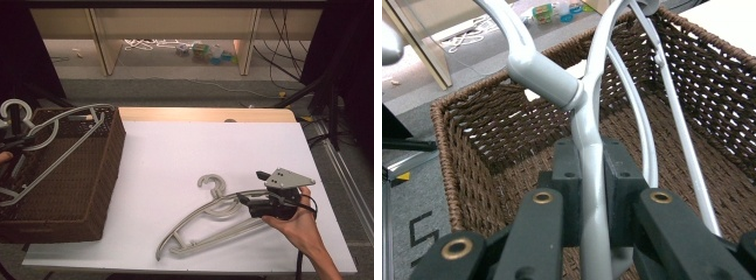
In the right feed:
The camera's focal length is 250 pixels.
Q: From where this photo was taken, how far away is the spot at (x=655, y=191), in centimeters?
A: About 7.5cm.
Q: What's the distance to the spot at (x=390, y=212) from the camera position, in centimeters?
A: About 108.0cm.
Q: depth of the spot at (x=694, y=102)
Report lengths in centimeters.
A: About 29.0cm.
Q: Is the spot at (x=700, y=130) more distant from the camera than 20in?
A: No.
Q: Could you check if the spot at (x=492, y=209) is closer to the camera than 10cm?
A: No.
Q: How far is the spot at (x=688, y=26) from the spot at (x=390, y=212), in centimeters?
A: About 129.3cm.
